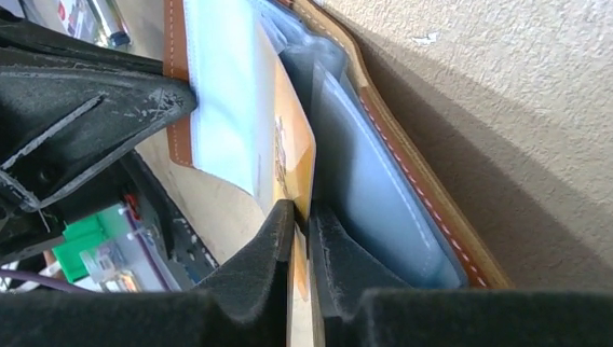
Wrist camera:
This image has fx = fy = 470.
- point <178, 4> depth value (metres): 0.155
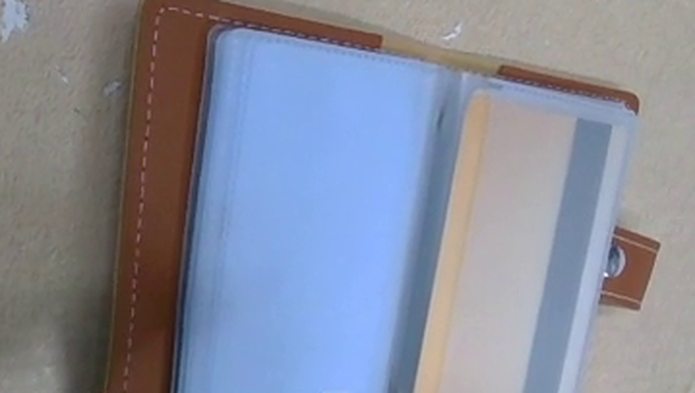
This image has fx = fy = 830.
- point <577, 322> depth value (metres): 0.238
